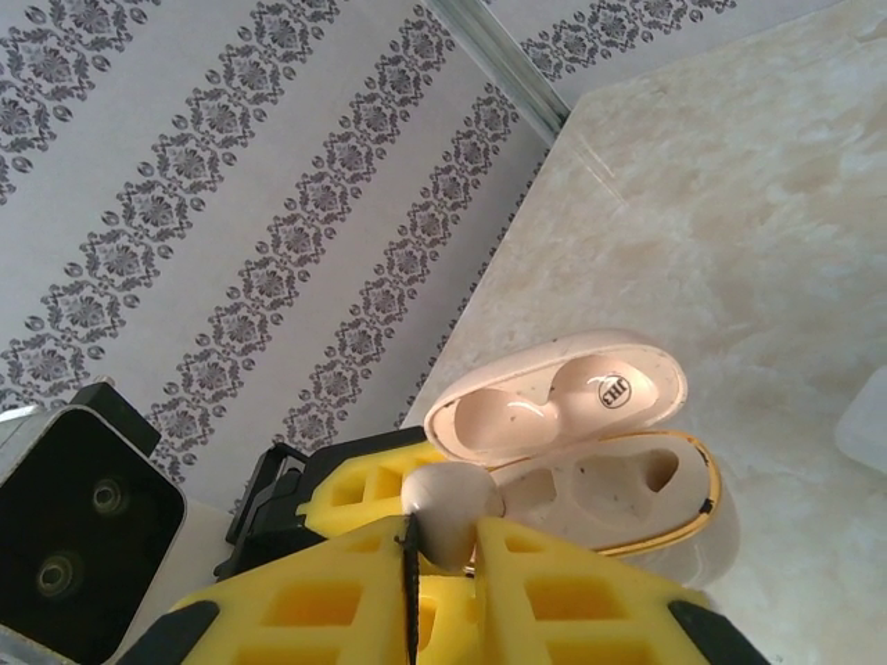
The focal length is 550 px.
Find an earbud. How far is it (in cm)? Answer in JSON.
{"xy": [448, 495], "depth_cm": 9.1}
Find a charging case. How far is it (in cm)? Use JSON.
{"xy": [556, 416], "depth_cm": 10.9}
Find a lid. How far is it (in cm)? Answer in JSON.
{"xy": [516, 416], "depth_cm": 11.0}
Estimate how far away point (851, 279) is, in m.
0.35
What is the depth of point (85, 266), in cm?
52.2
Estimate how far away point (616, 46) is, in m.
0.65
